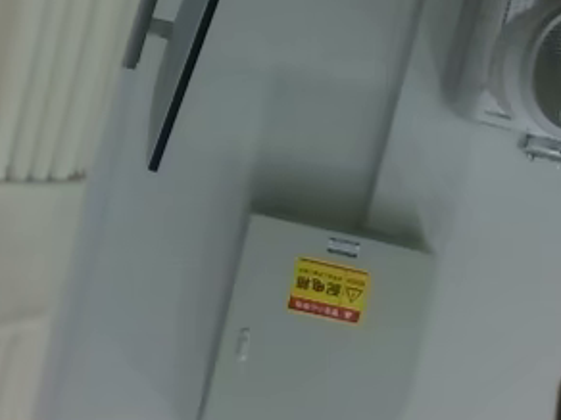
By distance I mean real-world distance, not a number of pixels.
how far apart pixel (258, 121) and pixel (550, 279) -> 89 centimetres
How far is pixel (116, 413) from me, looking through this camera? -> 332 centimetres
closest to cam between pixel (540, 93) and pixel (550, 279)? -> pixel (540, 93)
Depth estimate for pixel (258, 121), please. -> 316 centimetres
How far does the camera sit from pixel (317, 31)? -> 311 centimetres
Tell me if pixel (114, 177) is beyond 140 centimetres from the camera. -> yes
